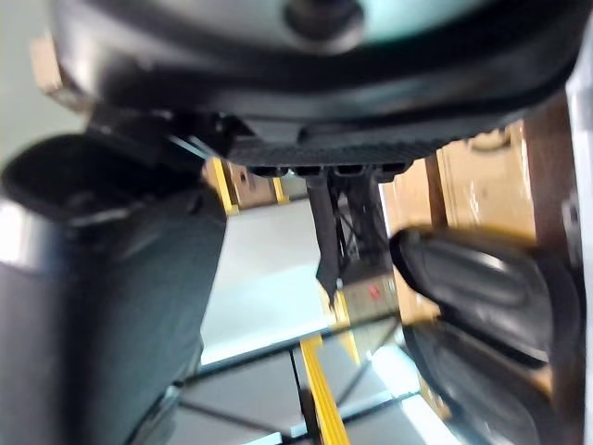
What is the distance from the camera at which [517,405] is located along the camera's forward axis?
34.0 cm

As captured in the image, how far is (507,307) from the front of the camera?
322 mm

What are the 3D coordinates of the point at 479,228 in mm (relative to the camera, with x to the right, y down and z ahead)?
(218, 1, 345)

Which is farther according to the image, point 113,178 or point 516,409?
point 516,409

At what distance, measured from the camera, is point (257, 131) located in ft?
0.205

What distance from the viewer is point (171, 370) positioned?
68 mm

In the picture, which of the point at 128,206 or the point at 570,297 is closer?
the point at 128,206

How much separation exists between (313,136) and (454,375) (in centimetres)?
49.7

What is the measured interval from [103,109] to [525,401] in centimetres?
47.2

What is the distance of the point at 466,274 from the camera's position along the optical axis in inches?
14.24

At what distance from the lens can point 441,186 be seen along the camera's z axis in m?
0.395

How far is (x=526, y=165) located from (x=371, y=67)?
310mm

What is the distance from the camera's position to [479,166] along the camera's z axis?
328 mm

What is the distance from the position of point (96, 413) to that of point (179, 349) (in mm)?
19

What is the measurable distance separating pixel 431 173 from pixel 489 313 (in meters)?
0.206

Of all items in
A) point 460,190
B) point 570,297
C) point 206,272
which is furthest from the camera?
point 460,190

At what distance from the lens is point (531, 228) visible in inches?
10.95

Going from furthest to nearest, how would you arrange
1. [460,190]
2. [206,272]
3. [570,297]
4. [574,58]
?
1. [460,190]
2. [570,297]
3. [206,272]
4. [574,58]

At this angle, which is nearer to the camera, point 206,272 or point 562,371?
point 206,272

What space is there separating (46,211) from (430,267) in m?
0.452

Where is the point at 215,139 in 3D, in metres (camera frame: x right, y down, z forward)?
(-0.020, -0.021, 0.065)

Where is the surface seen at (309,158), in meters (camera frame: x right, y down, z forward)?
(0.002, -0.020, 0.079)

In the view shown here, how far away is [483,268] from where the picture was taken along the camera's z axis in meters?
0.334
